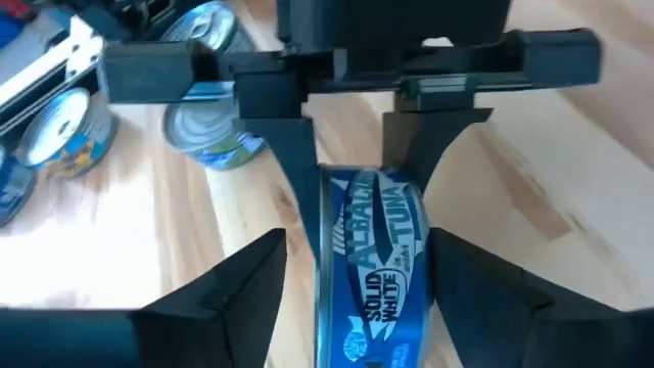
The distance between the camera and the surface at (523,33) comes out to 11.7 centimetres.
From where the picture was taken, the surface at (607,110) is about 16.7 centimetres away.
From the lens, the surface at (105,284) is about 24.6 centimetres away.
